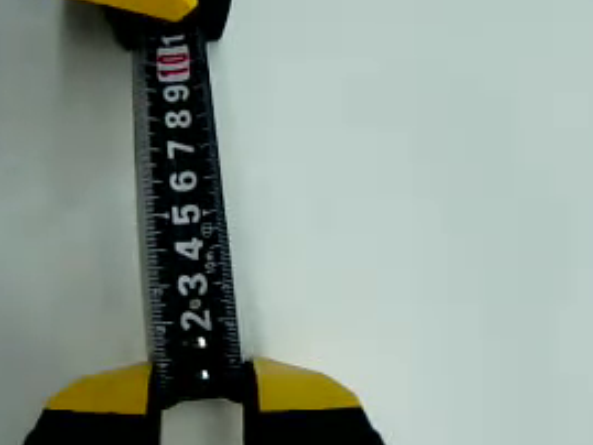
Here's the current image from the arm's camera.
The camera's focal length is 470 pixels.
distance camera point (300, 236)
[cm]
about 14.2 cm

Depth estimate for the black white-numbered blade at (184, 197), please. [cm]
about 12.1 cm

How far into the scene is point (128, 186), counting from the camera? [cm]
about 13.7 cm

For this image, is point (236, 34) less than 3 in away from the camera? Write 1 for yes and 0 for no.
0

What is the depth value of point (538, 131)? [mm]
about 165 mm

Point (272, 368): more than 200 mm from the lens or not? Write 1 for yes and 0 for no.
0

